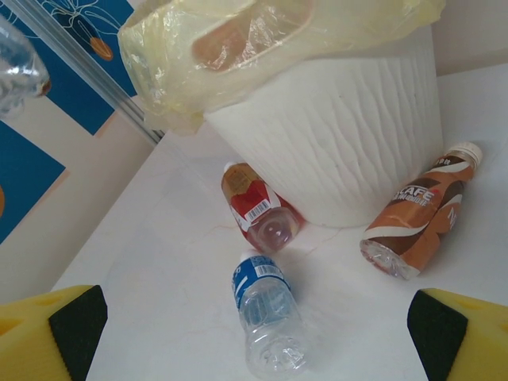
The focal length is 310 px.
Would the part of the bin at <349, 134> be in the half of this photo touching the neighbouring image if the neighbour went on the right?

Yes.

Hooking the bin at <349, 134> and towing it leftward across the picture would take it which way, away from the centre or toward the centre?

Toward the centre.

